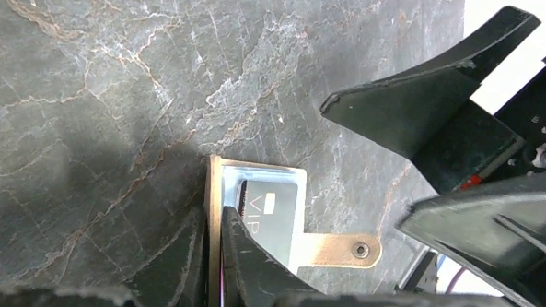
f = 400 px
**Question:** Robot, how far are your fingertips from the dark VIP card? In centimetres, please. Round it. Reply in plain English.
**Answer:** It's 7 cm.

